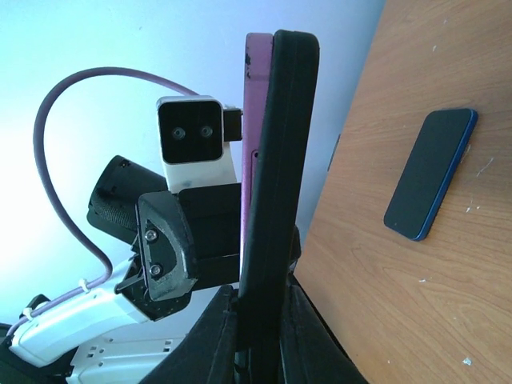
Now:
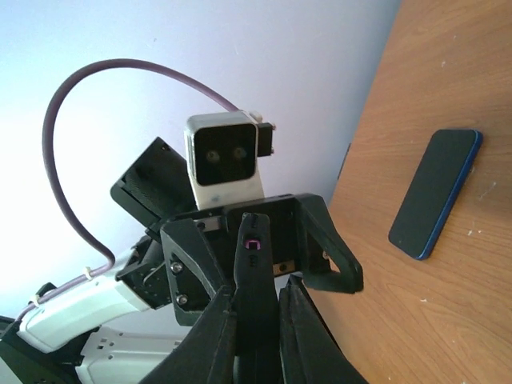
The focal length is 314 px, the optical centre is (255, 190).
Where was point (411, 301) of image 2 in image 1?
[409, 282]
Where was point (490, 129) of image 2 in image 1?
[486, 106]
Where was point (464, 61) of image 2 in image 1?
[456, 43]
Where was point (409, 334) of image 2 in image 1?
[408, 315]
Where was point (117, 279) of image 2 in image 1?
moved
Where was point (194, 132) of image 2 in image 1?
moved
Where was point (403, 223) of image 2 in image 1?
[399, 206]
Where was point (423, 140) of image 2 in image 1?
[416, 123]
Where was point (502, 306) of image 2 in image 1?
[505, 279]
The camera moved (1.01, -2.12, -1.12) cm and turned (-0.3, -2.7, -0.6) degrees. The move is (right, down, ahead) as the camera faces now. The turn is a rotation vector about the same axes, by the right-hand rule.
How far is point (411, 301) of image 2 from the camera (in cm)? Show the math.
Same point in image 1: (409, 282)
Lens distortion: small
Corrected for the turn = (409, 282) rotated by (0.3, 2.7, 0.6) degrees = (427, 284)
Shift in y = 284 − 301 = -17 px
Pixels from centre = 284 − 190 = 94 px
Depth = (focal length × move down − pixels from centre × move ahead) ÷ shift = (314 × (-2.12) − 94 × (-1.12)) ÷ (-17) = (-665.68 − (-105.28)) ÷ (-17) = -560.4 ÷ (-17) = 33.0 cm
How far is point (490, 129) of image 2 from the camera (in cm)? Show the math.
Same point in image 1: (486, 106)
Lens distortion: small
Corrected for the turn = (486, 106) rotated by (0.3, 2.7, 0.6) degrees = (511, 104)
Shift in y = 104 − 129 = -25 px
Pixels from centre = 104 − 190 = -86 px
Depth = (focal length × move down − pixels from centre × move ahead) ÷ shift = (314 × (-2.12) − (-86) × (-1.12)) ÷ (-25) = (-665.68 − 96.32) ÷ (-25) = -762 ÷ (-25) = 30.5 cm
